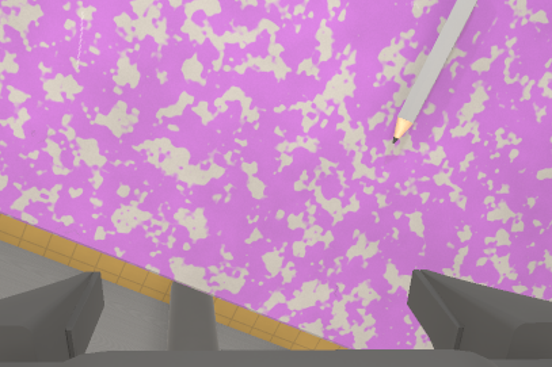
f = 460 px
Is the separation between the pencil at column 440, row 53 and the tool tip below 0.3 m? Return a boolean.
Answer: true
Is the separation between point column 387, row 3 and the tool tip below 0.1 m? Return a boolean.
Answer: false
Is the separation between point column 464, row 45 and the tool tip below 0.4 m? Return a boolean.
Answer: true
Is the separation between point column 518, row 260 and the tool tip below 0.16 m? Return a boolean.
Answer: false
